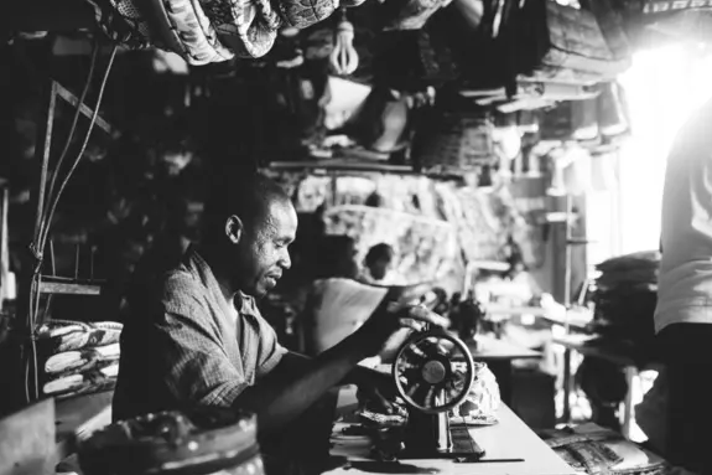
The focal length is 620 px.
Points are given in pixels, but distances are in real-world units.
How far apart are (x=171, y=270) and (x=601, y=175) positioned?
20.3 ft

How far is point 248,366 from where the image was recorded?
2.63 metres

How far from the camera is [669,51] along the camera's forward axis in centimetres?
476

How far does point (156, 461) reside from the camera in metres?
1.18

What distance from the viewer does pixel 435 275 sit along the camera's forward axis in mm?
7381

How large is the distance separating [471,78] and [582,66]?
80 cm

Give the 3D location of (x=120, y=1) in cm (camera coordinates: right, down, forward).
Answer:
(-66, -66, 173)

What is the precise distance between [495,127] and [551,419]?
293 cm

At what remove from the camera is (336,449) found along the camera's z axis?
6.65 feet

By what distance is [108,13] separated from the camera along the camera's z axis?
6.01 feet

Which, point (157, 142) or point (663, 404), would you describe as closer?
point (663, 404)

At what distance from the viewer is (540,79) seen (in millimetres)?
4253

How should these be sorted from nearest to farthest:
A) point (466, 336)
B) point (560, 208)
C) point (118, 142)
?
point (466, 336) < point (118, 142) < point (560, 208)

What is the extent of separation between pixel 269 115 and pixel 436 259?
2717mm

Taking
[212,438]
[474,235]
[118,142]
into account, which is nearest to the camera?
[212,438]

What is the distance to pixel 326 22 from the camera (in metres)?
4.03

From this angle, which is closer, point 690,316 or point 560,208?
point 690,316

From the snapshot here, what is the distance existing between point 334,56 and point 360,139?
2.20 m

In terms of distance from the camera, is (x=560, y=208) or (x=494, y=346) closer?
(x=494, y=346)

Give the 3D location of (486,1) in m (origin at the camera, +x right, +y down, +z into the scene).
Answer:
(0.88, -1.60, 4.18)

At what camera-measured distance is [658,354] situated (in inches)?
128

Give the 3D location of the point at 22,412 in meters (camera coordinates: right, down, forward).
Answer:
(-0.76, 0.40, 1.41)

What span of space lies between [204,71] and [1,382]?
9.76ft
